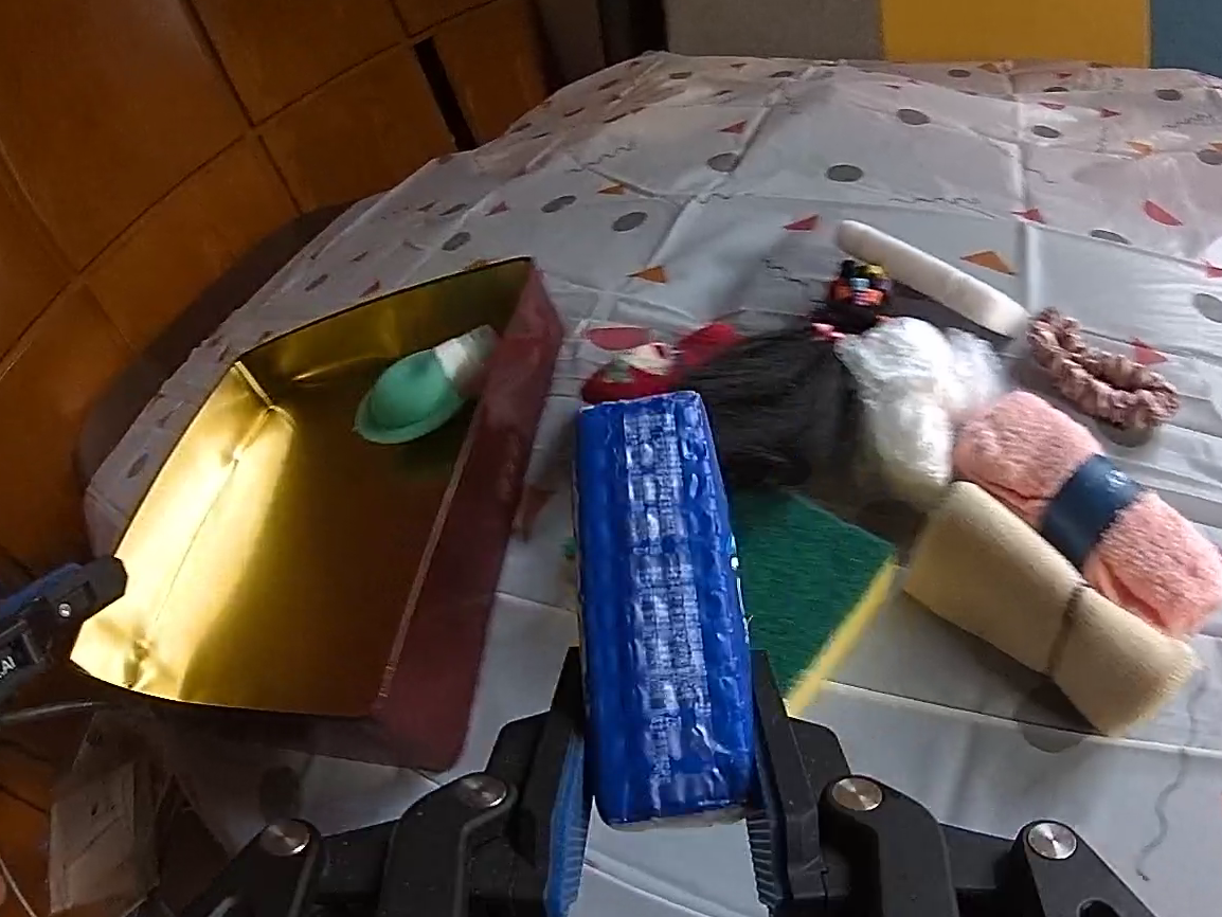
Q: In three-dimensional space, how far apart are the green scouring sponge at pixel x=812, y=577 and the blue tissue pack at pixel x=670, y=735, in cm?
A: Roughly 13.1 cm.
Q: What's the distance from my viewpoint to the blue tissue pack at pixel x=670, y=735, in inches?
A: 3.5 in from the camera.
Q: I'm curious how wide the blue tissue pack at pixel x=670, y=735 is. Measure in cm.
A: Probably around 2.5 cm.
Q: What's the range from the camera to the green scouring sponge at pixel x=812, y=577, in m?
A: It's about 0.211 m away.
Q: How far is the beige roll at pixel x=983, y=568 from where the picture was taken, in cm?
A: It's about 19.7 cm away.
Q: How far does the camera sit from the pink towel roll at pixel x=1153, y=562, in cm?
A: I'd say 17.8 cm.
